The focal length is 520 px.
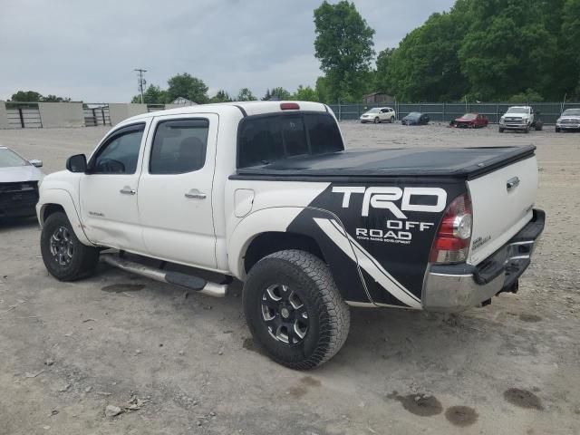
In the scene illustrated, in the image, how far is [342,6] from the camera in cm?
7381

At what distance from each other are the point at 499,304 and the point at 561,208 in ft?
15.0

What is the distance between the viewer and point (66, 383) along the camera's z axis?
12.0 ft

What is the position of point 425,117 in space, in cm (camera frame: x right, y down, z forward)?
(1172, -866, 4497)

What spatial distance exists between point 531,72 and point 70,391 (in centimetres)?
5697

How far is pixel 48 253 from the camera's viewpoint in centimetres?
588

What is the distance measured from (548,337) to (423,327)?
95 centimetres

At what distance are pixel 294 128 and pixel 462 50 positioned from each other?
55942mm

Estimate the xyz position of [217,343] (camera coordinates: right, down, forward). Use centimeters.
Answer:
(-59, 103, 425)

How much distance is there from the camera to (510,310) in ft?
15.1

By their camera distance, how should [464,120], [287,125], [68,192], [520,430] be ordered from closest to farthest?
[520,430], [287,125], [68,192], [464,120]

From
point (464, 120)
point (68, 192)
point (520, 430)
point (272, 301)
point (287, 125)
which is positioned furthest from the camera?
point (464, 120)

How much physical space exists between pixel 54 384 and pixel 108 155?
237 cm

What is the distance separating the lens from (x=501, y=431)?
2.99m

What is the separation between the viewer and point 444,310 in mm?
3137

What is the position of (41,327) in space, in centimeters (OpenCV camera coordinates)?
(-221, 98, 462)

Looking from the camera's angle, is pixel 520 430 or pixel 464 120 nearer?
pixel 520 430

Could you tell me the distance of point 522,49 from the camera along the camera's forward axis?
50.8 metres

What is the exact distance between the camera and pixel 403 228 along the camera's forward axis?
3.07 metres

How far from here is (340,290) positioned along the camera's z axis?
3.46 m

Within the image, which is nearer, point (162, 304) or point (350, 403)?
point (350, 403)

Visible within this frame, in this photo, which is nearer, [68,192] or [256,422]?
[256,422]

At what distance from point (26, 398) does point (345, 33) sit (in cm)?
7609
